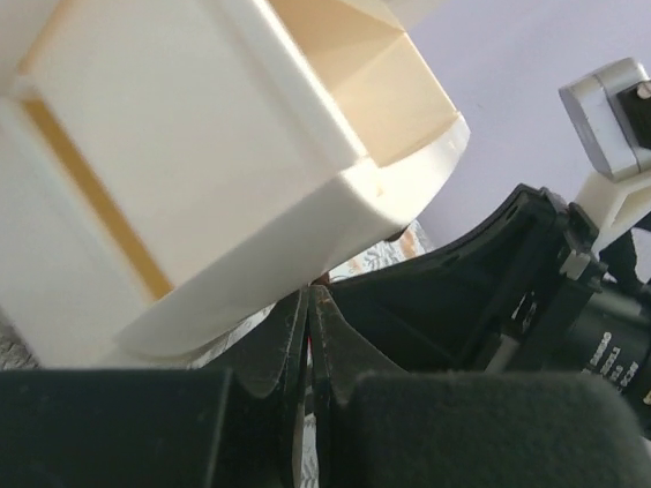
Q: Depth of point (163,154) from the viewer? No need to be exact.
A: Approx. 11 cm
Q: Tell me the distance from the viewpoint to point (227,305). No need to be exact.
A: Approx. 12 cm
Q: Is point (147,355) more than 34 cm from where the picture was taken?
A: No
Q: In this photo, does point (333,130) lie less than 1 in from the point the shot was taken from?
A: No
